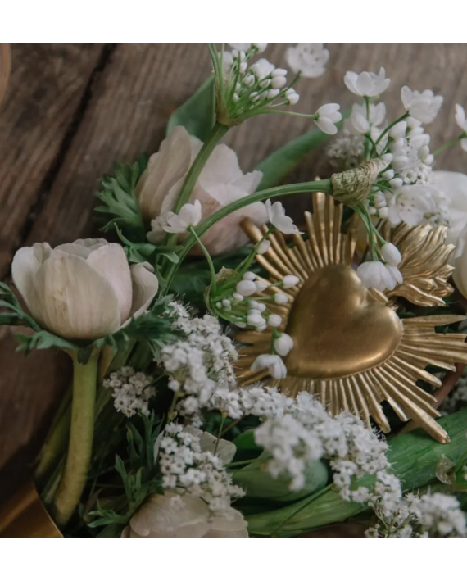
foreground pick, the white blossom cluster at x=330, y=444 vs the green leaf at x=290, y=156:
The white blossom cluster.
